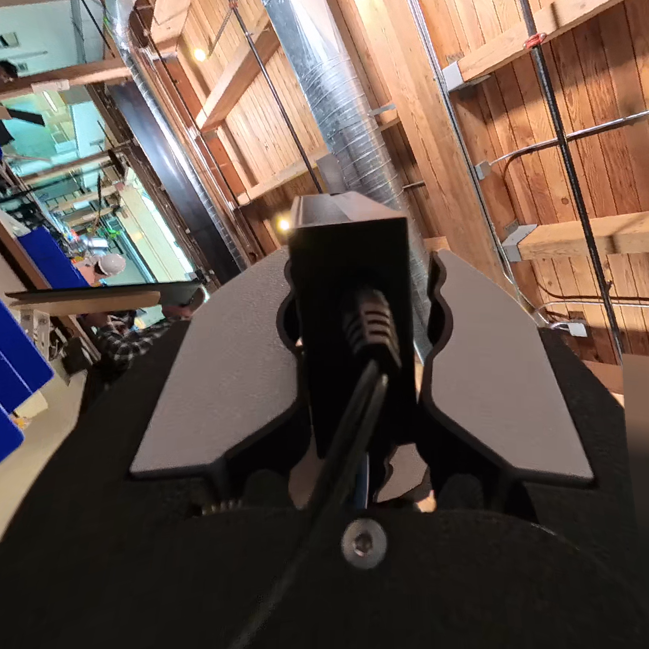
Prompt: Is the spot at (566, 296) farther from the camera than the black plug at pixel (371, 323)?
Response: yes

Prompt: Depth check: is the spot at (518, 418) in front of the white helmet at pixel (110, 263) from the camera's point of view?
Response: yes

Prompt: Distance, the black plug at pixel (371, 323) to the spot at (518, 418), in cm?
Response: about 3.7 cm

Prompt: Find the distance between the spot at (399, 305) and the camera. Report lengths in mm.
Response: about 102 mm

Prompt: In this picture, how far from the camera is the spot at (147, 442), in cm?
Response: about 7.2 cm

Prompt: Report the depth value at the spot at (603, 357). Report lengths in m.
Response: about 2.943 m

